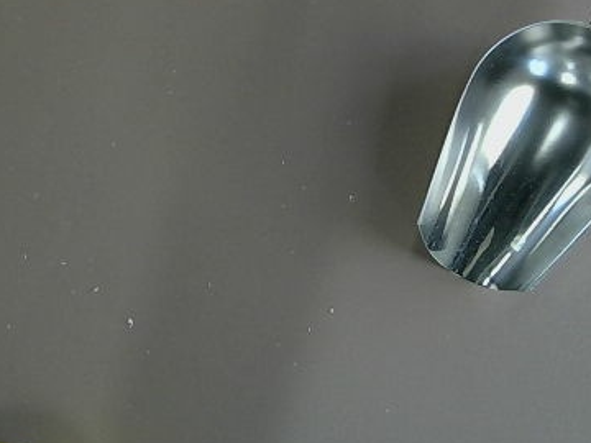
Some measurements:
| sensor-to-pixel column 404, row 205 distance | 427 mm |
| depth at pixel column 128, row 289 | 445 mm |
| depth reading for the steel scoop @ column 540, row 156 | 396 mm |
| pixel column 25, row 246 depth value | 453 mm |
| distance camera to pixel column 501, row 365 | 418 mm |
